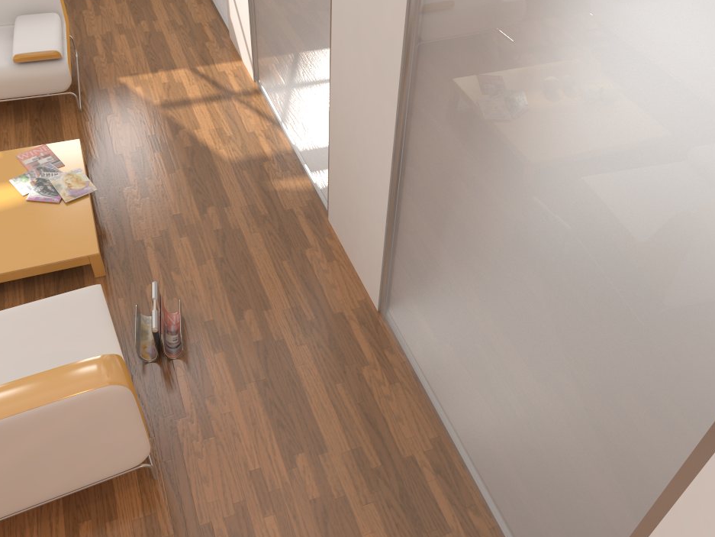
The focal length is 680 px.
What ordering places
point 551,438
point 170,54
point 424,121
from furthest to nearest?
point 170,54 > point 424,121 > point 551,438

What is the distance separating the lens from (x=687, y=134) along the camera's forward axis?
1.24 meters

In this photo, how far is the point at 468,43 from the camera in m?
1.90

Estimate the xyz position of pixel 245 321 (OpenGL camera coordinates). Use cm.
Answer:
(-52, -24, -311)

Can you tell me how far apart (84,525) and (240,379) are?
805mm

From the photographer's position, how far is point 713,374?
4.32ft

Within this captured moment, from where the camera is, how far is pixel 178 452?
2620mm

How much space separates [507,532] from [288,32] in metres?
2.67

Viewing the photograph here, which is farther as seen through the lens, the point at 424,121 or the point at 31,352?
the point at 31,352

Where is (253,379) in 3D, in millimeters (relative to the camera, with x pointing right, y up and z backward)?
(-443, -472, -2883)

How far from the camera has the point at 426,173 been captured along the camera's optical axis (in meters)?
2.37

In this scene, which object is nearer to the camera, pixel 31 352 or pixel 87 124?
pixel 31 352

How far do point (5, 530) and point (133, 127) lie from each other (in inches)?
101

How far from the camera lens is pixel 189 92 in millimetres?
4536

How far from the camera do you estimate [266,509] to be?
247 cm

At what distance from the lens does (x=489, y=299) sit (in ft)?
7.00

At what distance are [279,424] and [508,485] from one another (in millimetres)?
937

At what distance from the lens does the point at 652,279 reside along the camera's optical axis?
1.42 m

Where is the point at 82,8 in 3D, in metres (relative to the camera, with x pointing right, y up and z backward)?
(-2.19, 2.07, -5.38)

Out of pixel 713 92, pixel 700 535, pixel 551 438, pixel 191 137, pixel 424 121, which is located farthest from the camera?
pixel 191 137

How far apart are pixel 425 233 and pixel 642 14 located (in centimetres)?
129

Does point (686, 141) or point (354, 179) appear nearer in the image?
point (686, 141)

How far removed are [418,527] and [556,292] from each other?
115 centimetres
